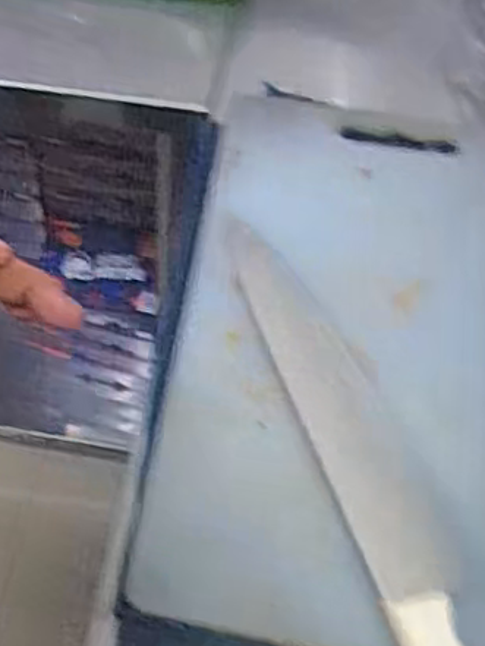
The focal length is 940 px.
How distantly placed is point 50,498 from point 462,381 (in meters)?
0.95

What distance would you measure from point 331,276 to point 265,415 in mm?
107

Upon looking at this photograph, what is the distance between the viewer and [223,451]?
0.52 meters

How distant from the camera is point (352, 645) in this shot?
46.7cm

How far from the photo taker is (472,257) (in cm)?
60.3

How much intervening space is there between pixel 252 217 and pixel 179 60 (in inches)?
8.70

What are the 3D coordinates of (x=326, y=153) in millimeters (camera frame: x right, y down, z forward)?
(55, -113, 633)

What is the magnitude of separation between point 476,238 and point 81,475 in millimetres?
920

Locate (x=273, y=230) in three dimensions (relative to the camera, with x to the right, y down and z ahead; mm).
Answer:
(19, -59, 601)

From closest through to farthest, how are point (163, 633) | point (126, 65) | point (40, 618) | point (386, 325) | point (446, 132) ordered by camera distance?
point (163, 633) < point (386, 325) < point (446, 132) < point (126, 65) < point (40, 618)

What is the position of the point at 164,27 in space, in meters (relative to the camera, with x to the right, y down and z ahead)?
(-0.061, -0.234, 0.734)

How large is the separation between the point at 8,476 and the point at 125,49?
2.672 ft

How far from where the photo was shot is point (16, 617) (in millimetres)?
1334

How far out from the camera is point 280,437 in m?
0.52

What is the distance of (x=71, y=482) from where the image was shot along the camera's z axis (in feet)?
4.56

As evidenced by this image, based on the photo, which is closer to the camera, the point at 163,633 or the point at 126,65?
the point at 163,633

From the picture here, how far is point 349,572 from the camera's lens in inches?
18.97

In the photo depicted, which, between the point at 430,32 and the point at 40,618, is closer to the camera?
the point at 430,32

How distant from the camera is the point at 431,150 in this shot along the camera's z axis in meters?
0.64

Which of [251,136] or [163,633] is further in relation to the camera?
[251,136]

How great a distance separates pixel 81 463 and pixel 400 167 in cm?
89.5

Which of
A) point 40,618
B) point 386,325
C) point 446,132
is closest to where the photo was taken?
point 386,325

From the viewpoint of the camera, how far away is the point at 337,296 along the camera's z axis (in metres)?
0.58
